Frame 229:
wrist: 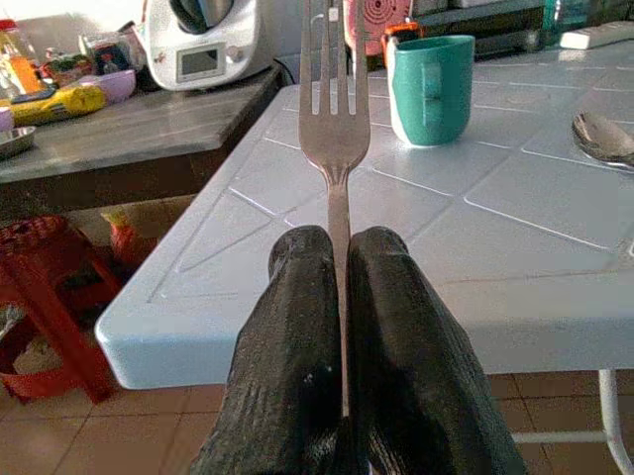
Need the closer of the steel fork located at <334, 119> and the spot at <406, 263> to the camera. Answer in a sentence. The nearer one is the spot at <406, 263>.
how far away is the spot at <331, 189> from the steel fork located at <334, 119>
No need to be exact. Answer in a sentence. My estimate is 0.03 meters.
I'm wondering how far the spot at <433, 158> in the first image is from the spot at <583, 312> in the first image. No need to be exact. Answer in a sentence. I'd say 0.21 meters.
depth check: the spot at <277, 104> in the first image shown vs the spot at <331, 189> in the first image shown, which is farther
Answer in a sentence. It's the spot at <277, 104> in the first image shown.
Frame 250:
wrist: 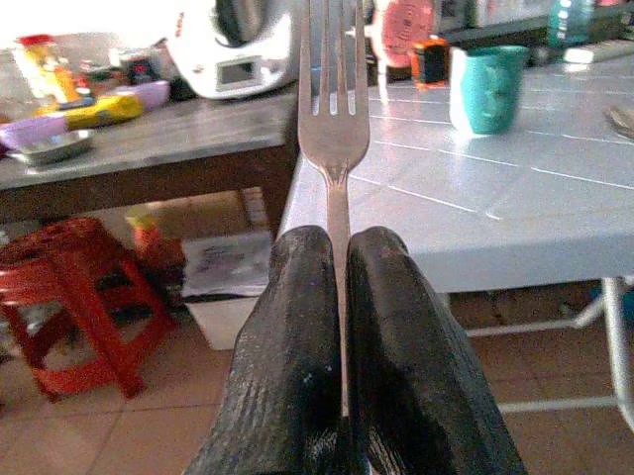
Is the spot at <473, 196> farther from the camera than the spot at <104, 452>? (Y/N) N
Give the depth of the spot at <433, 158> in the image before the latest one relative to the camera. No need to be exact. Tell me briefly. Approximately 0.36 meters.
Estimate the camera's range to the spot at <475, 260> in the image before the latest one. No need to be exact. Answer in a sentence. The depth is 0.23 meters.
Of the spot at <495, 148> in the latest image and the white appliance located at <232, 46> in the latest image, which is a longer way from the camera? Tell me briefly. The white appliance located at <232, 46> in the latest image.
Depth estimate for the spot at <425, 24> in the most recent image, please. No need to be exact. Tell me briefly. About 0.82 meters.
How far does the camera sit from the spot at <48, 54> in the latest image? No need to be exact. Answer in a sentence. That's 1.17 meters.
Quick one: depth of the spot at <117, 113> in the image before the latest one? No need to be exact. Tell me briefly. Maybe 0.89 meters.
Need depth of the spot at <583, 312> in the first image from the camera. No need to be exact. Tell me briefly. Somewhere near 0.18 meters.
